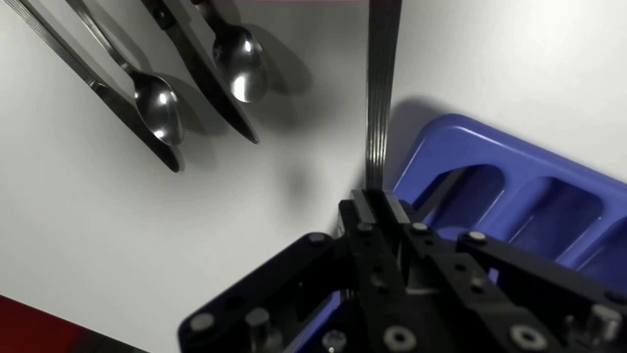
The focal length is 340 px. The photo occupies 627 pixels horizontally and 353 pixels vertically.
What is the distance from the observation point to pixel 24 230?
0.38 meters

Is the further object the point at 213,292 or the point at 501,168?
the point at 213,292

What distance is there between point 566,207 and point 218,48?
29.4 centimetres

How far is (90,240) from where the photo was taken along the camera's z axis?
0.38m

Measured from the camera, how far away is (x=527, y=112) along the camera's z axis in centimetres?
24.8

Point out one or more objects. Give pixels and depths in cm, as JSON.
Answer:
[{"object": "blue tray", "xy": [490, 147], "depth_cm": 21.9}, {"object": "silver fork", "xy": [379, 98], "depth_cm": 15.3}]

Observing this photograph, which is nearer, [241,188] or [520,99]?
[520,99]

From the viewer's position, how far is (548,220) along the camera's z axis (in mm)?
274

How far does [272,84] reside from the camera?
26.4cm

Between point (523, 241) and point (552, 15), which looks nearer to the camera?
point (552, 15)

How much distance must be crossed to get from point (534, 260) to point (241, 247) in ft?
0.94

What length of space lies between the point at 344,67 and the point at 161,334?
411 mm

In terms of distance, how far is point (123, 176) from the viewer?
0.33 m

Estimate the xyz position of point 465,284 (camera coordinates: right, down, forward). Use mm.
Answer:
(41, 28, 88)

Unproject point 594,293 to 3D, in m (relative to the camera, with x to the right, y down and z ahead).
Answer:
(0.077, 0.032, 0.090)

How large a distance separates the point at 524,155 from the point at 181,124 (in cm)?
25.1

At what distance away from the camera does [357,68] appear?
25.1 centimetres

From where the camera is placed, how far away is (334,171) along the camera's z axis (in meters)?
0.29
